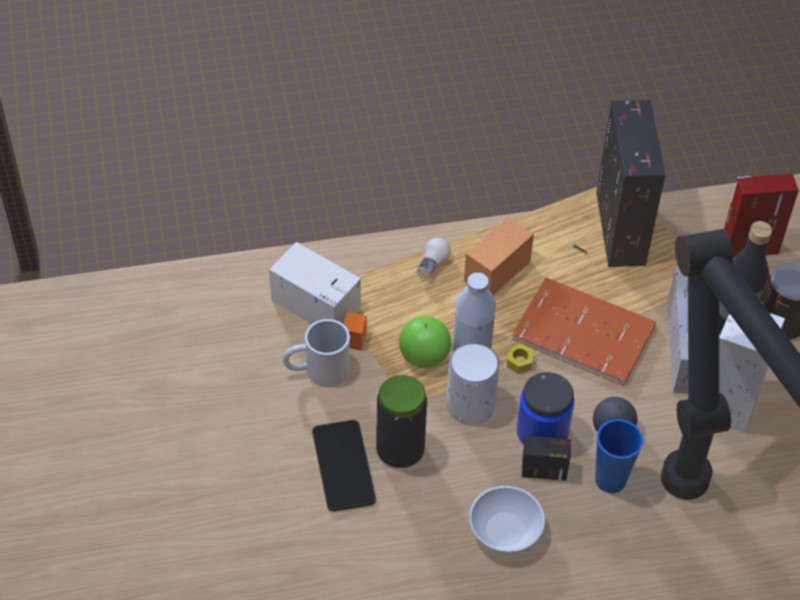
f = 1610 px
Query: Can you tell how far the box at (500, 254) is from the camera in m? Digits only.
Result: 2.5
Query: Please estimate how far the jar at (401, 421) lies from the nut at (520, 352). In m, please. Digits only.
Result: 0.3
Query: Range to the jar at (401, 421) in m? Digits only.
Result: 2.3
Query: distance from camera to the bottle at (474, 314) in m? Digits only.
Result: 2.4
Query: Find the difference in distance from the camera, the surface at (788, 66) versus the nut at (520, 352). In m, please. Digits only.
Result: 1.8
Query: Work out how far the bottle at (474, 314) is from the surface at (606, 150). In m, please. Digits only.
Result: 0.4
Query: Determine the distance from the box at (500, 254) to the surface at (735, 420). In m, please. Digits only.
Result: 0.4
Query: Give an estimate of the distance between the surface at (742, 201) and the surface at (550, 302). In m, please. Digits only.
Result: 0.3
